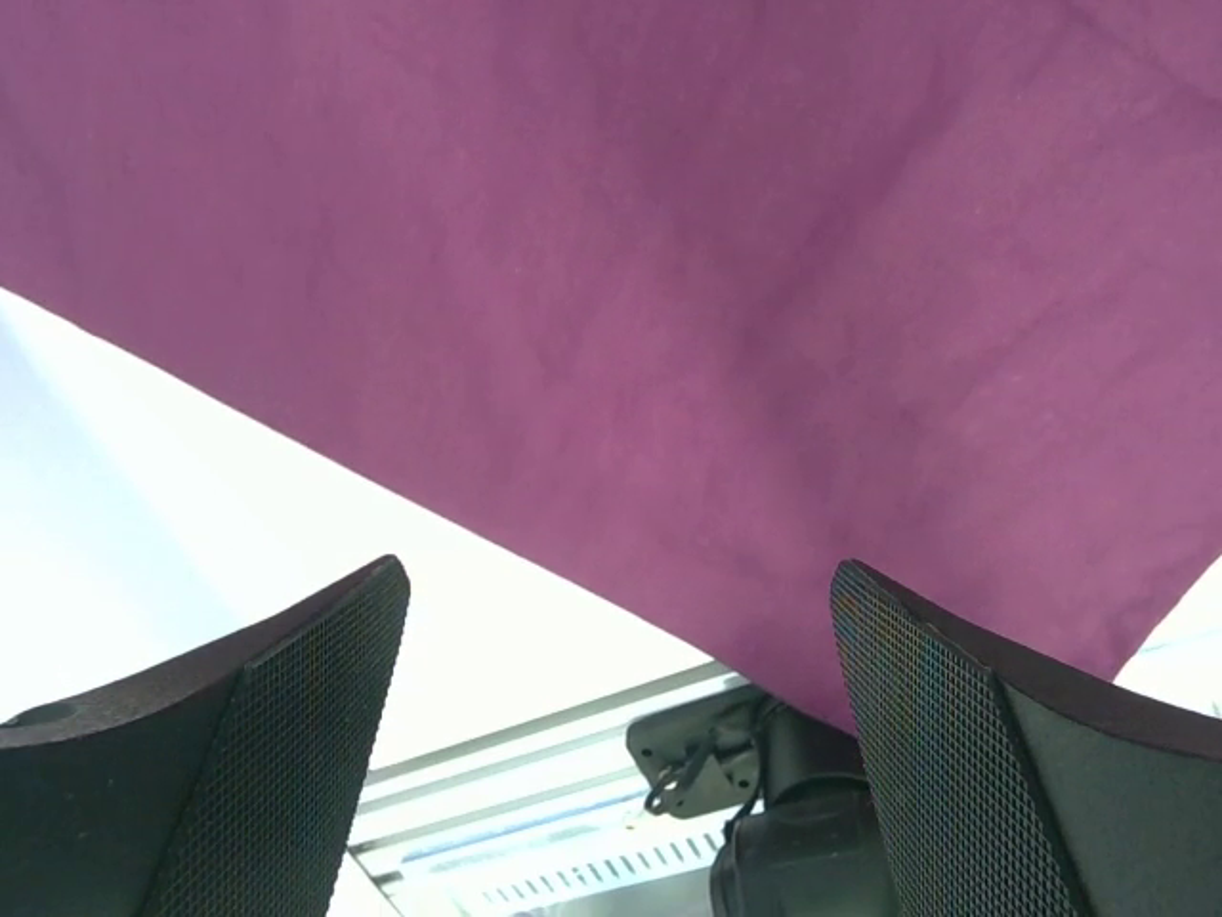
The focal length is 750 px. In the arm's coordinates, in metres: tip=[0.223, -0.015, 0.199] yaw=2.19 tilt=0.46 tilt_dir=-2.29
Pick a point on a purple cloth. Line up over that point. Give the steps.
Purple cloth: at (711, 300)
Spot straight below the gripper: (673, 335)
Error right in the image: about 0.015 m
Error up in the image: about 0.015 m
Image right, in the arm's axes = (cos(yaw), sin(yaw)) = (cos(2.19), sin(2.19)) = (-0.580, 0.814)
Image up, in the arm's axes = (-sin(yaw), cos(yaw)) = (-0.814, -0.580)
Move = error right * image right + error up * image up = 0.015 * (-0.580, 0.814) + 0.015 * (-0.814, -0.580) = (-0.021, 0.004) m
Goal = tip + move = (0.223, -0.015) + (-0.021, 0.004) = (0.202, -0.011) m
Length of the move = sqrt((-0.021)^2 + 0.004^2) = 0.021 m
Lined up already (within 0.02 m)? 0.021 >= 0.02, so no
